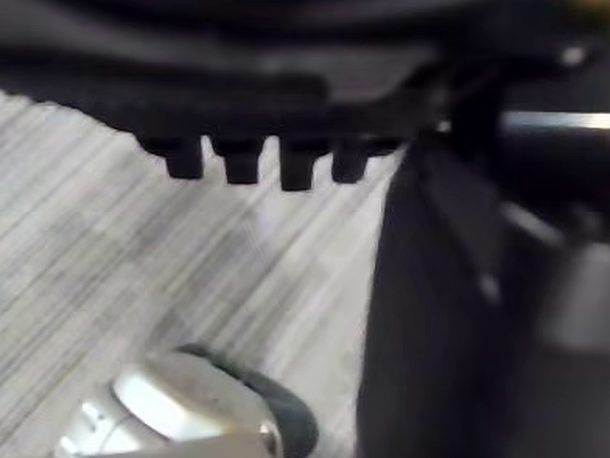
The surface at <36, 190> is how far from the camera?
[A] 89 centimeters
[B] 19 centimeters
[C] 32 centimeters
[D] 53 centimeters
D
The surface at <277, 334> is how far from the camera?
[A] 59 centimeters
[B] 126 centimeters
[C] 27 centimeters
A
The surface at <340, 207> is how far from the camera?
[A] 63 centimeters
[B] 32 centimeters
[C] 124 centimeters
A
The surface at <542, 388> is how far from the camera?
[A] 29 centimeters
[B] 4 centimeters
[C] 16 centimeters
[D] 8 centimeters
B
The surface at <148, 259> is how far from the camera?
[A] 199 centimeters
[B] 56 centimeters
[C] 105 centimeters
B
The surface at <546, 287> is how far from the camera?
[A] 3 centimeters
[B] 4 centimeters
B
